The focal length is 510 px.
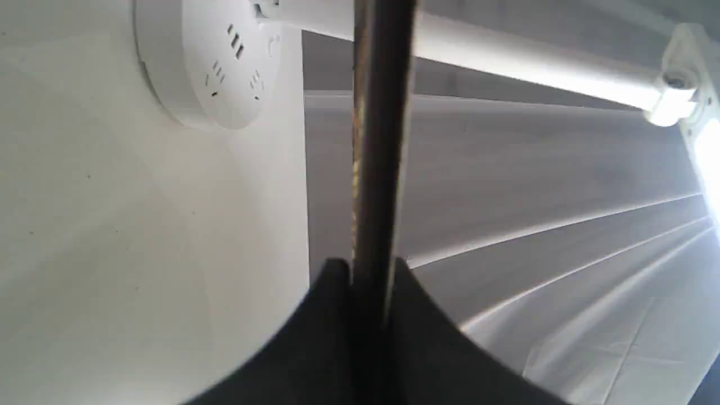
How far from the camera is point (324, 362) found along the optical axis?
0.073 m

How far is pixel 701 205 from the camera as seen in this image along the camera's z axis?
49.88 inches

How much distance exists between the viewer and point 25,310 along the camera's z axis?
24.9 cm

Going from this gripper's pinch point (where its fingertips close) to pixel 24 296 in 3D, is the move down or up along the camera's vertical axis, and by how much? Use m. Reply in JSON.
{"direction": "down", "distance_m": 0.030}

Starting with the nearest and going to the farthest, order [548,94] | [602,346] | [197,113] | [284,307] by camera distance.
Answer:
1. [197,113]
2. [284,307]
3. [548,94]
4. [602,346]

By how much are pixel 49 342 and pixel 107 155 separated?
10.3 centimetres

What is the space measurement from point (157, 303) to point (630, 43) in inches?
46.29

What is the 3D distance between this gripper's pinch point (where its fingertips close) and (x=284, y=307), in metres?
0.500

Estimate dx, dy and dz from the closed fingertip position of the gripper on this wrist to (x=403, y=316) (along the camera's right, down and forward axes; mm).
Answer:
(7, -5, -34)

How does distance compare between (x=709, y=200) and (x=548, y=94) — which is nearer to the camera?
(x=709, y=200)

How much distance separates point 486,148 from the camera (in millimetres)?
1307

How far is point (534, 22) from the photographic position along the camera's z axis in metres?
1.188

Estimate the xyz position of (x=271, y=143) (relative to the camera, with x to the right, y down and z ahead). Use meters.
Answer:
(-0.083, -0.030, 0.511)

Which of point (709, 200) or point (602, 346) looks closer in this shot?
point (709, 200)

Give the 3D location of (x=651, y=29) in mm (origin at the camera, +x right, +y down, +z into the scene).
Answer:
(664, -321, 1142)

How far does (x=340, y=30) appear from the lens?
1.162 feet

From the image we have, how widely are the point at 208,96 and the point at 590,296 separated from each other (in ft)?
4.575

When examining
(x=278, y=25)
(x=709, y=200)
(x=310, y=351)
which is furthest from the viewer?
(x=278, y=25)

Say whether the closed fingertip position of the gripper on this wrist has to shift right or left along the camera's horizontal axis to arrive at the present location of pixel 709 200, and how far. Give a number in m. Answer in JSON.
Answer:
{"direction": "right", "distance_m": 0.182}

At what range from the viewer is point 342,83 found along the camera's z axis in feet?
4.201

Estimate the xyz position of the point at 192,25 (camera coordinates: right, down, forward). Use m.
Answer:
(-0.097, -0.088, 0.305)

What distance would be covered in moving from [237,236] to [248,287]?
0.066 metres

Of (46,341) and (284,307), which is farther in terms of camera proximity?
(284,307)

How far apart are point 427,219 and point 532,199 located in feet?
0.921

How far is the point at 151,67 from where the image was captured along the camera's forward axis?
0.310 meters

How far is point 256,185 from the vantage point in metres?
0.486

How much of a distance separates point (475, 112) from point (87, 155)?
1.108 metres
